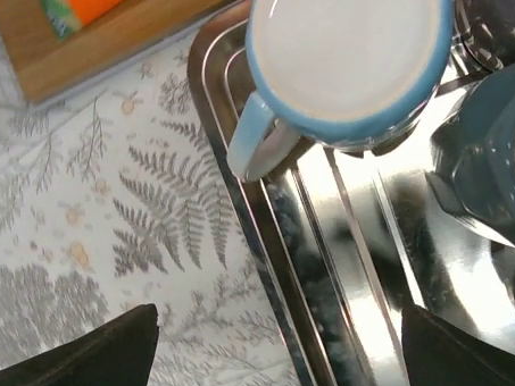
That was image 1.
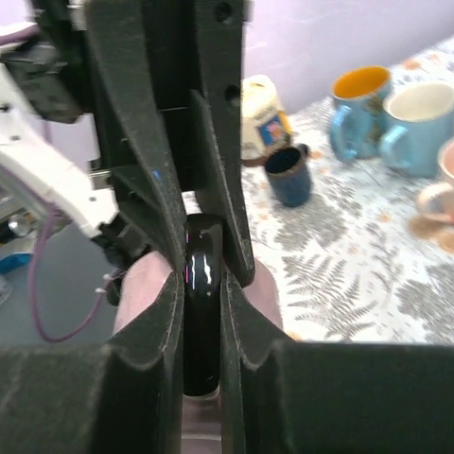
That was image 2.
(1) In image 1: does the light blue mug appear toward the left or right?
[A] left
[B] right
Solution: B
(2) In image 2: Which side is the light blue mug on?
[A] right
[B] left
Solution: A
